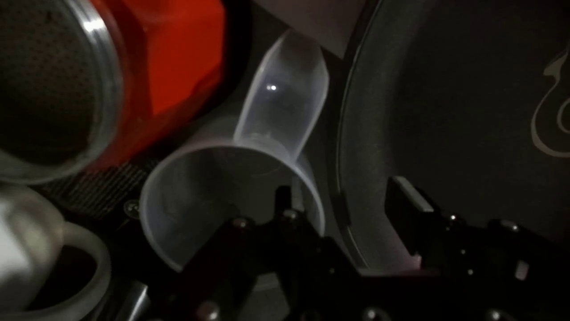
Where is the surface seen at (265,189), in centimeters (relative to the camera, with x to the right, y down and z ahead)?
(-1.4, 1.9, 22.3)

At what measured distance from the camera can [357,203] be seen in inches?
6.98

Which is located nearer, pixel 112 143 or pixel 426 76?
pixel 112 143

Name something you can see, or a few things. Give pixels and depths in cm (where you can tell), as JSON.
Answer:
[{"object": "red pot", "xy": [182, 58], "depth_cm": 11.9}, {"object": "clear jar", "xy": [178, 209]}]

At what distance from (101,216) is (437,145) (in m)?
0.231

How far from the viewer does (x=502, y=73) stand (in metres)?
0.181

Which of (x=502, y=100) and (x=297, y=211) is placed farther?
(x=502, y=100)

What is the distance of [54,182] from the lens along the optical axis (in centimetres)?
21.7

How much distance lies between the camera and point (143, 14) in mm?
98

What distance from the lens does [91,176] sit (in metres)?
0.210

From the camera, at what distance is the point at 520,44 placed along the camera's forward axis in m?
0.173

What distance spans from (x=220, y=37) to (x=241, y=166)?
0.306 feet

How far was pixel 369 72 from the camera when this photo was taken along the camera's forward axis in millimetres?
162

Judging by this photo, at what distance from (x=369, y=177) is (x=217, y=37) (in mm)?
114

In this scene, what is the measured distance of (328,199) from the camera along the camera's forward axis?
0.756ft

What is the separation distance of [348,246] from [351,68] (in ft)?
0.304

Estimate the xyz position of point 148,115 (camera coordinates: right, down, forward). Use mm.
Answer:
(-45, -15, 108)
